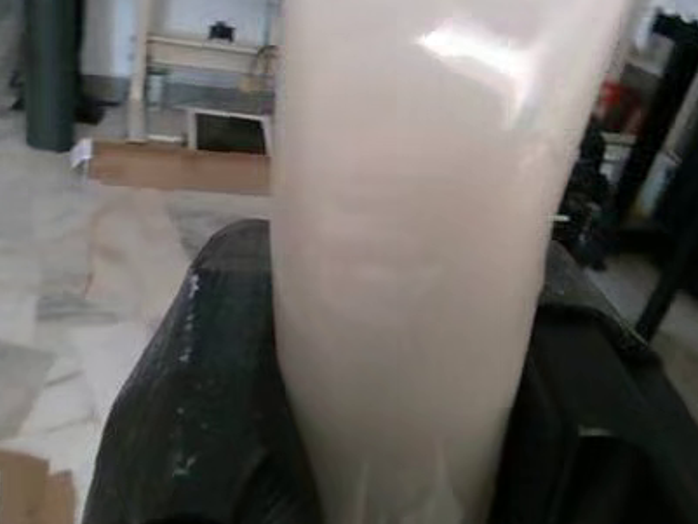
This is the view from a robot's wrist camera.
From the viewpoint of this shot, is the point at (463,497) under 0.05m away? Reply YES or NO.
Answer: NO
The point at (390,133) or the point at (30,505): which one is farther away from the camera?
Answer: the point at (30,505)
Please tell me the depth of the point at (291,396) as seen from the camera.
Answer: ~0.06m
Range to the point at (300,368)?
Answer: ~0.06m
